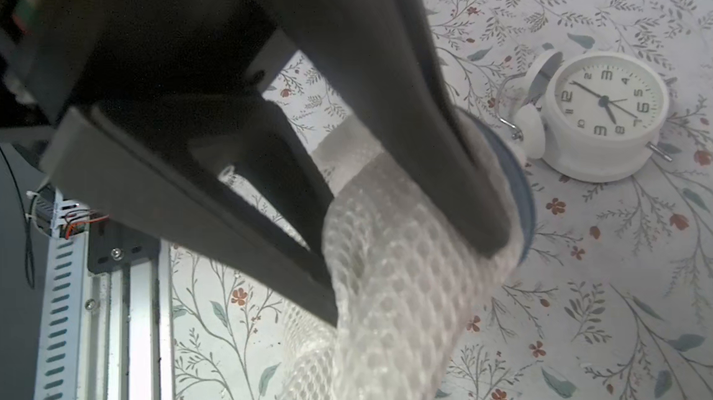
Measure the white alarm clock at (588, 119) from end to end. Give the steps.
Physical size ≈ 12.2 cm
Edge pixels: (573, 178), (607, 52)
Size in pixels = sqrt((607 - 573)^2 + (178 - 52)^2) = 131 px
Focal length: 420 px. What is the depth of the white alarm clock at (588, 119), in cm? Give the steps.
Distance from the camera = focal length * physical size / size in pixels = 420 * 12.2 / 131 = 39.1 cm
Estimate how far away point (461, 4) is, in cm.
53.3
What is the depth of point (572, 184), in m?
0.41
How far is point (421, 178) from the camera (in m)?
0.09
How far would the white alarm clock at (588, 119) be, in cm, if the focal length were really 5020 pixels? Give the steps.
Distance from the camera = focal length * physical size / size in pixels = 5020 * 12.2 / 131 = 467.5 cm
